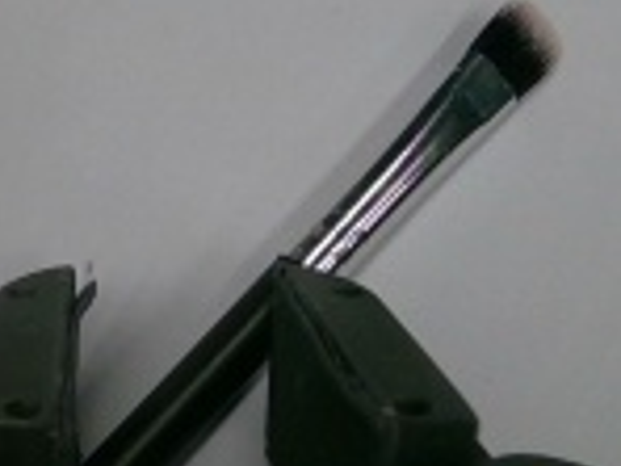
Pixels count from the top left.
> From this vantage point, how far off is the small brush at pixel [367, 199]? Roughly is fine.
About 12 centimeters.
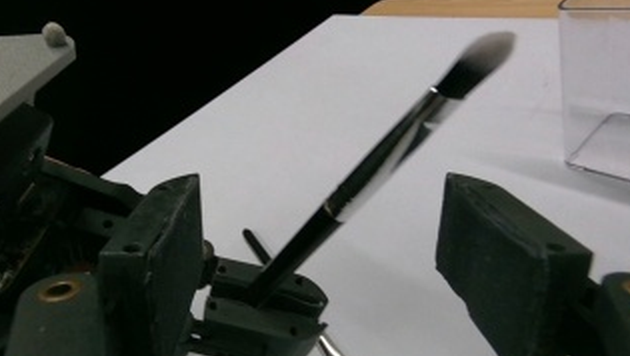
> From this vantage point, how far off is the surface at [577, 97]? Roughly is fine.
About 24 centimeters.
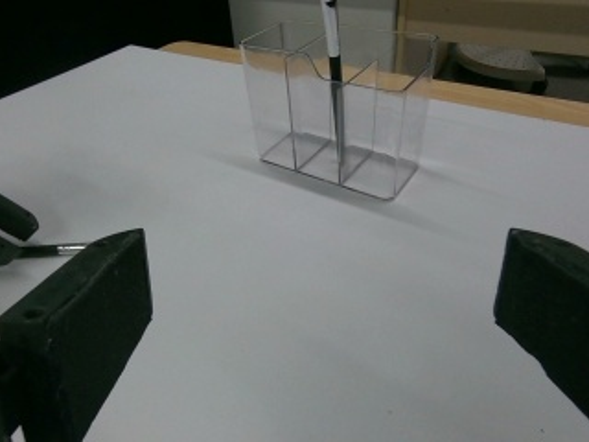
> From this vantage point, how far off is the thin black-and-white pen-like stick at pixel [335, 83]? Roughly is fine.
About 26 centimeters.
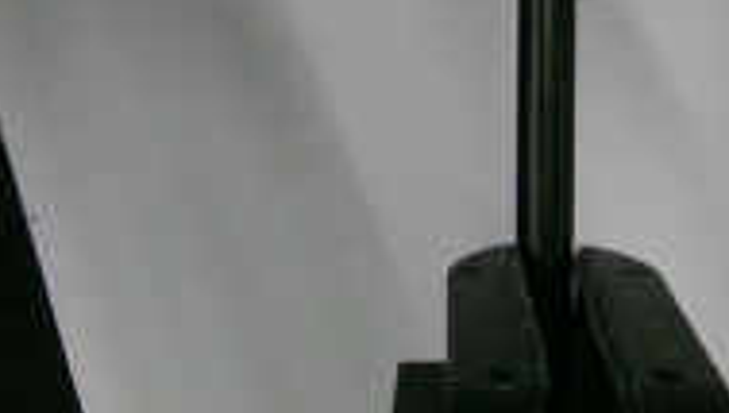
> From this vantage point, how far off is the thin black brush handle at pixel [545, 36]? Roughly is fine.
About 9 centimeters.
